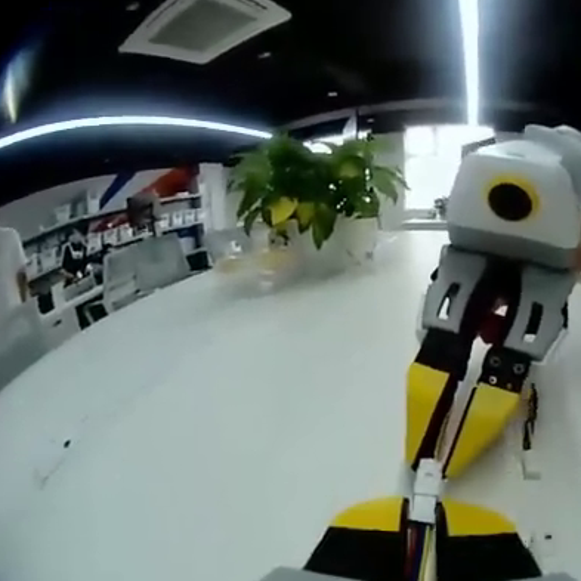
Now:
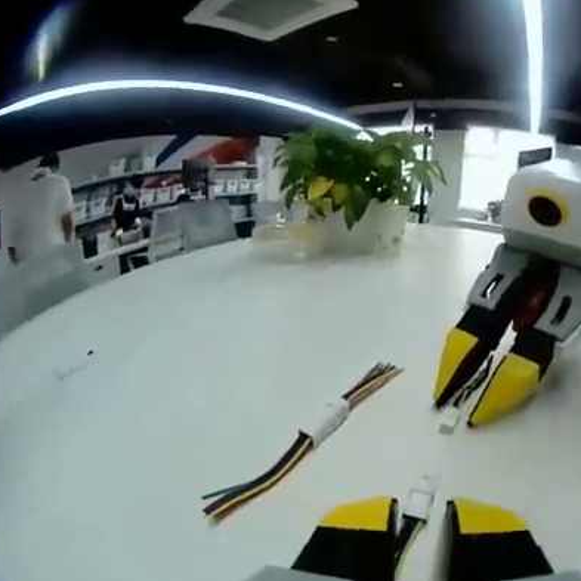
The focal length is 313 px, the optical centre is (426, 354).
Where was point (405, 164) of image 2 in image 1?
[368, 173]
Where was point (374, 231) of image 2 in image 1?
[344, 248]
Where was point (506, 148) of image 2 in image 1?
[446, 144]
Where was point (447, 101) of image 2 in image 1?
[384, 104]
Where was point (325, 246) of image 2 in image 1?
[295, 270]
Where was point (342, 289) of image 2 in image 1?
[331, 318]
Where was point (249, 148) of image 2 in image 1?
[190, 177]
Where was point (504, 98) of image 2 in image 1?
[441, 94]
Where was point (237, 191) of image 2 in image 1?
[183, 223]
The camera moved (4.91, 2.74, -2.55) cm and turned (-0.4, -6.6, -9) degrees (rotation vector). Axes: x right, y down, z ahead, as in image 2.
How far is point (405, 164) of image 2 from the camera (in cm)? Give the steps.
Match in image 1: (368, 173)
Lens distortion: too large to triangulate
Depth ~ 57.5 cm
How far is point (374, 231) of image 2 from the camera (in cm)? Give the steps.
Match in image 1: (344, 248)
Lens distortion: too large to triangulate
Depth ~ 62.0 cm
